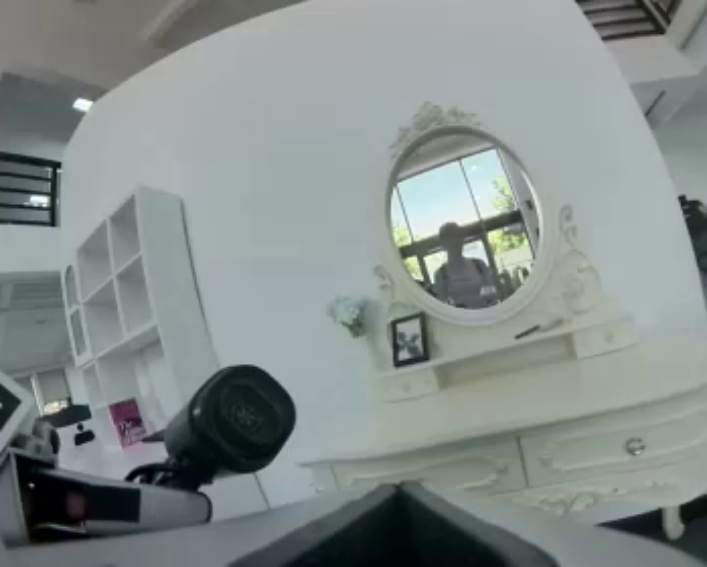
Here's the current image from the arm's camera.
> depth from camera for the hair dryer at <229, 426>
Looks like 0.167 m.
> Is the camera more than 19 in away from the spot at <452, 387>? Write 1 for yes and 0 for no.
1
